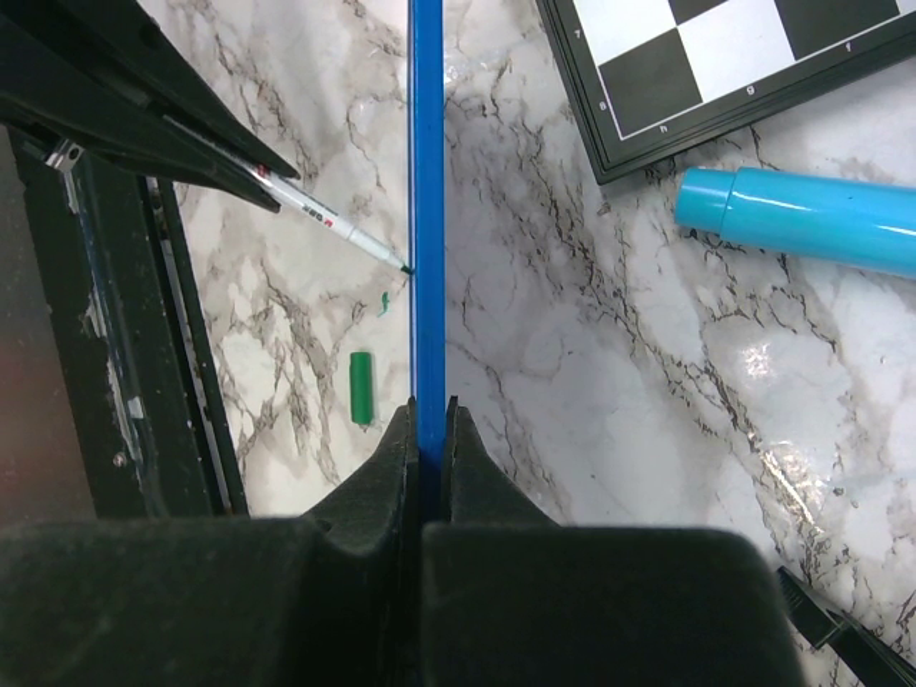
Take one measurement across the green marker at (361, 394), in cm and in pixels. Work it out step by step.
True size: about 4.3 cm
Endpoints: (361, 352), (361, 425)
Apparent size = 425 - 352 = 73 px
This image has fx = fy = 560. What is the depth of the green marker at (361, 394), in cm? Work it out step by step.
Distance = focal length * true size / apparent size = 560 * 4.3 / 73 = 33.0 cm
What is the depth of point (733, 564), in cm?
3.4
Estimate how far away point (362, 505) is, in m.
0.084
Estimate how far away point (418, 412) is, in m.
0.115
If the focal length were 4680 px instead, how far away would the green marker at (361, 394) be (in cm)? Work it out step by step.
Distance = focal length * true size / apparent size = 4680 * 4.3 / 73 = 275.7 cm
